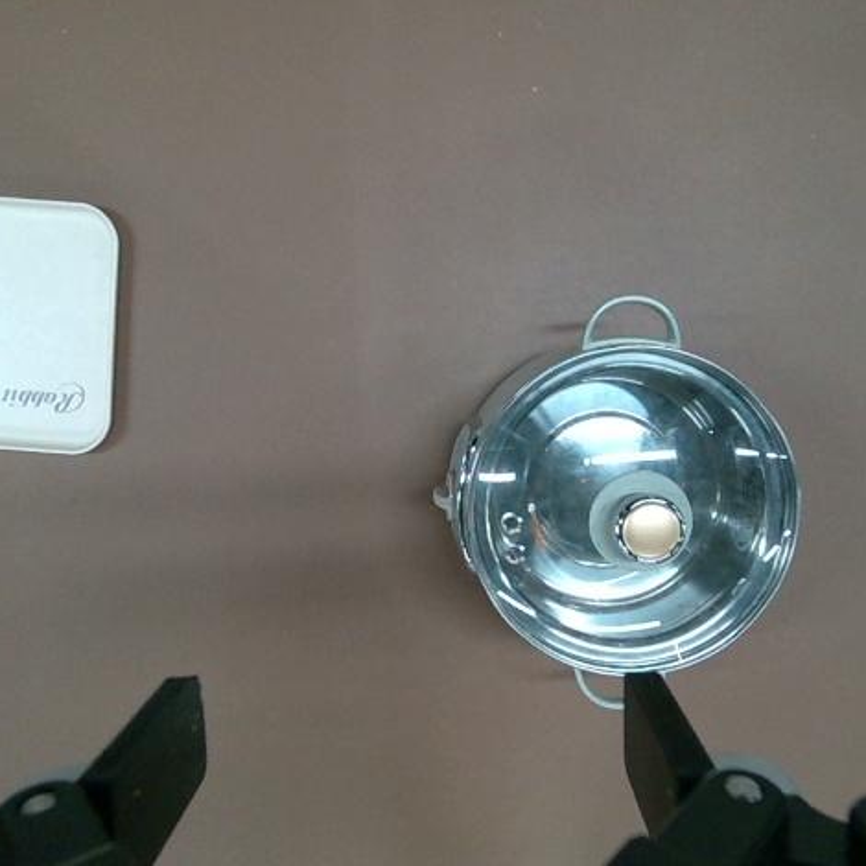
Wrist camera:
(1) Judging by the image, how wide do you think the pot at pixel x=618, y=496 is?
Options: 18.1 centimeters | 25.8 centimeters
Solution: 25.8 centimeters
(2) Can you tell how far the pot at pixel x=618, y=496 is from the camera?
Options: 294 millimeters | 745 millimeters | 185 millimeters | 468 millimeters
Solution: 468 millimeters
